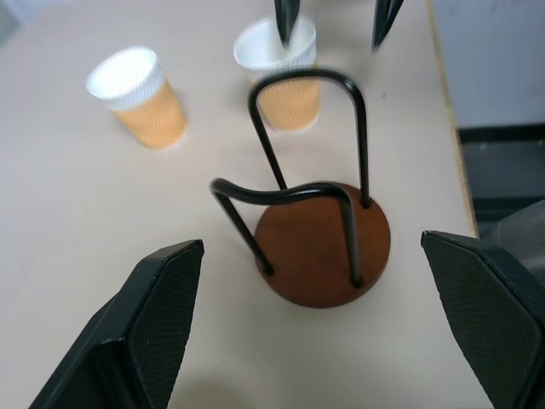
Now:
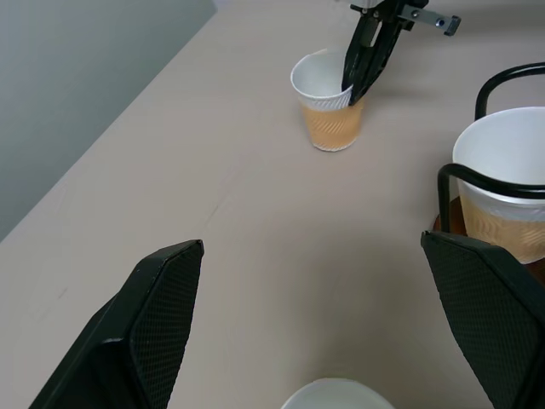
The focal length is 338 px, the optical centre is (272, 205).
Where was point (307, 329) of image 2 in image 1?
hidden
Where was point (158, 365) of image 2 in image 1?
on the gripper
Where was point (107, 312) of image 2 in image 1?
on the gripper
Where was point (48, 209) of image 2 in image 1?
out of view
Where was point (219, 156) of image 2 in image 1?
[23, 198]
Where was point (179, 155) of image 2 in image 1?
out of view
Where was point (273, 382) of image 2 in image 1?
out of view
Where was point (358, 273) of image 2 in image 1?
hidden
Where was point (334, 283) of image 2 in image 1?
hidden
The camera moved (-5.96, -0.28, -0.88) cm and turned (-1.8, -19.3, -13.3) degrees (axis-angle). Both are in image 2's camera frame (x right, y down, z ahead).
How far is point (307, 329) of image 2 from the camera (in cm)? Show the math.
Same point in image 1: hidden, so can't triangulate
Depth by eye ~ 27.2 cm
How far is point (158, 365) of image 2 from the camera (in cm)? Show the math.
Same point in image 1: it moves with the camera, so can't triangulate
Depth by eye ~ 6.9 cm
